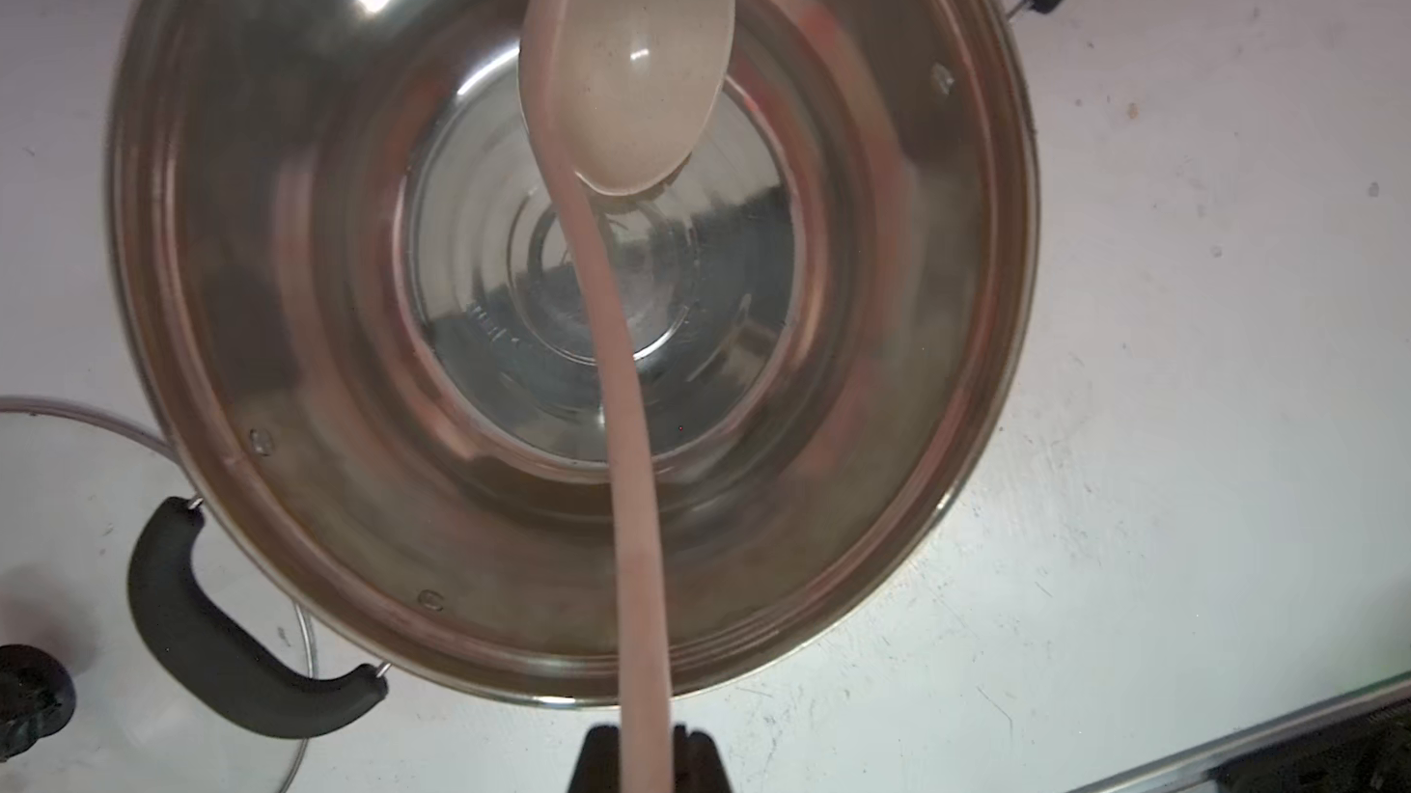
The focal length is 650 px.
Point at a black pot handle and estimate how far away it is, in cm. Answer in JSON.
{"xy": [210, 655], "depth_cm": 19.5}
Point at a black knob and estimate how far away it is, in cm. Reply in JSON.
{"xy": [11, 698], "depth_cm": 28.1}
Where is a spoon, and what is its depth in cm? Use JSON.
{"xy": [628, 23], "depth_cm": 21.9}
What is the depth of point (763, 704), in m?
0.356
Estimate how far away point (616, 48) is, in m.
0.222
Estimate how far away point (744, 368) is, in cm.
32.1
